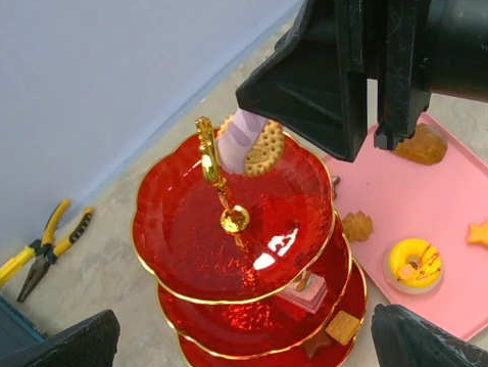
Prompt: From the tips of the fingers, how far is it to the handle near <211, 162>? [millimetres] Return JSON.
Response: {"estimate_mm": 140}

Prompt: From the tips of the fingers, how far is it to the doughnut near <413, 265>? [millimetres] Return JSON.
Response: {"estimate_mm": 420}

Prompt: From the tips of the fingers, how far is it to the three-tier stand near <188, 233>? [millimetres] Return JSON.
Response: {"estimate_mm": 209}

